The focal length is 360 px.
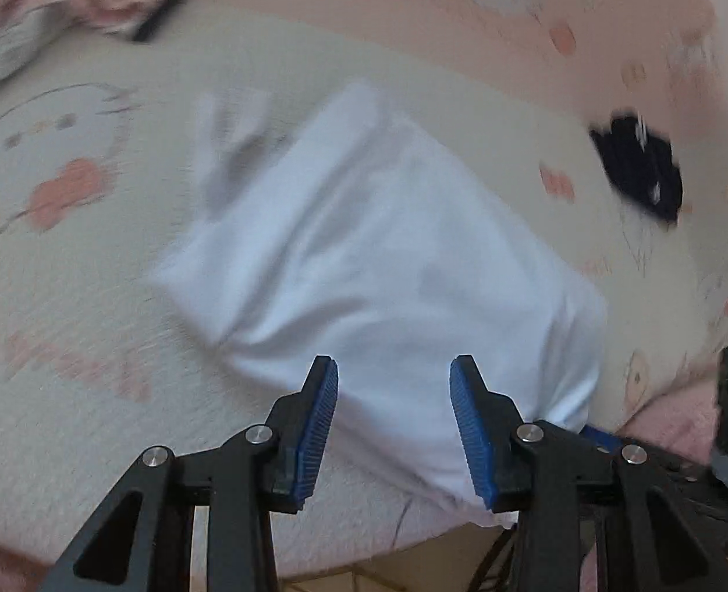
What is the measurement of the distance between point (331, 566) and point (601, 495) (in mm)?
148

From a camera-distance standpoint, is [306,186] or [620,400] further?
[620,400]

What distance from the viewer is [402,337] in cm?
17.0

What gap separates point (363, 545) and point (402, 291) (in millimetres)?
136

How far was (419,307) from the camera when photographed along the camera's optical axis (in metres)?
0.17

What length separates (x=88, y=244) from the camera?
144mm

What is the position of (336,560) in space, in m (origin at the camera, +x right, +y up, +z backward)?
(-0.018, -0.137, -0.148)

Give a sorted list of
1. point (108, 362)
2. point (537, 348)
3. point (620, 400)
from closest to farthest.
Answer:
point (108, 362), point (537, 348), point (620, 400)

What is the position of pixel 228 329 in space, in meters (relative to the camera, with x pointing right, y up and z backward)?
(-0.057, -0.015, -0.143)

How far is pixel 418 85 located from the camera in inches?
10.28

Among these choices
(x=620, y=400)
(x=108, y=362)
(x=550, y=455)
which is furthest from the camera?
(x=620, y=400)

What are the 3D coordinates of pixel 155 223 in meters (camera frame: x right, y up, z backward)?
(-0.110, 0.036, -0.162)

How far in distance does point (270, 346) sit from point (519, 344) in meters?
0.13

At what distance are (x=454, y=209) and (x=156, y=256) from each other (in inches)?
6.43

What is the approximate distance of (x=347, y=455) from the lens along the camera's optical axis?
0.17 m

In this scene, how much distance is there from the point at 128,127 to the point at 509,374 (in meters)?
0.27

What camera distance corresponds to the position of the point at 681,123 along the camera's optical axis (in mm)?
434

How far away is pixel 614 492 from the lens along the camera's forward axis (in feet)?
0.18

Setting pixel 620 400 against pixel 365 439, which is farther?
pixel 620 400

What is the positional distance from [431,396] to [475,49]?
36.7cm

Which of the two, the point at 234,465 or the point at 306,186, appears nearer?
the point at 234,465

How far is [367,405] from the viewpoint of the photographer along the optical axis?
16.3 cm

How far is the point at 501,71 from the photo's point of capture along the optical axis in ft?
1.07
